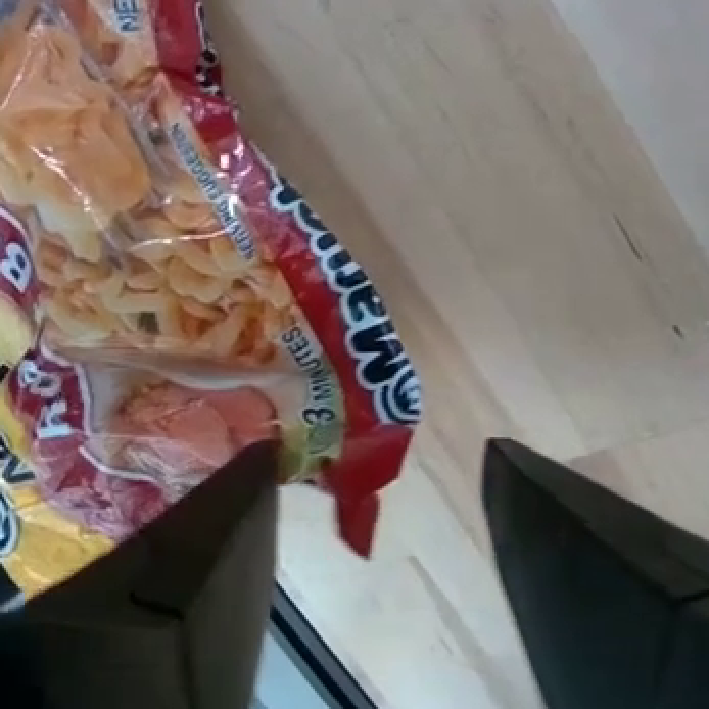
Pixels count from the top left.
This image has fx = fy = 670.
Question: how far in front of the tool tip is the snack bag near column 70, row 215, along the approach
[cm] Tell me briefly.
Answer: The snack bag: 1.2cm.

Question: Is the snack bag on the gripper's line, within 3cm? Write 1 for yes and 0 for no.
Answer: 0

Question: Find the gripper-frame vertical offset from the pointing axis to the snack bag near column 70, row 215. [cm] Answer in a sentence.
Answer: You'd move 4.1cm up.

